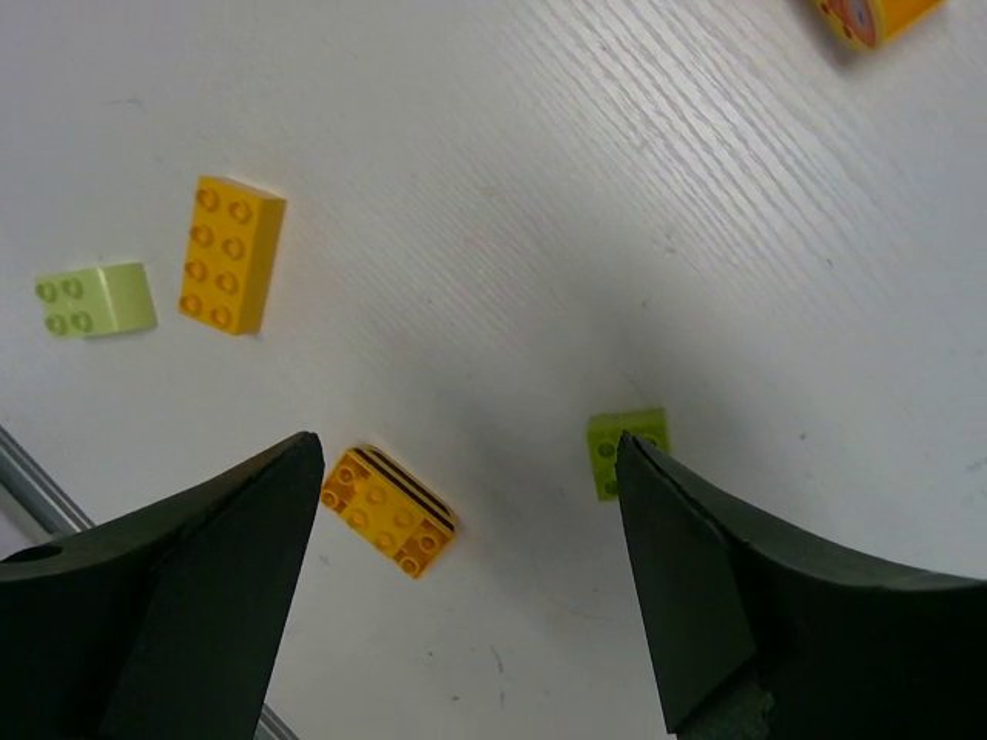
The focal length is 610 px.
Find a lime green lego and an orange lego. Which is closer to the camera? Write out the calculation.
Lime green lego: at (94, 301), depth ~ 28.6 cm
Orange lego: at (238, 216), depth ~ 25.6 cm
Compare the depths: 25.6 < 28.6
Closer: orange lego
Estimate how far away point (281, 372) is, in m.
0.292
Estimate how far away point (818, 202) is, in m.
0.218
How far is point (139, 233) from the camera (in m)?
0.291
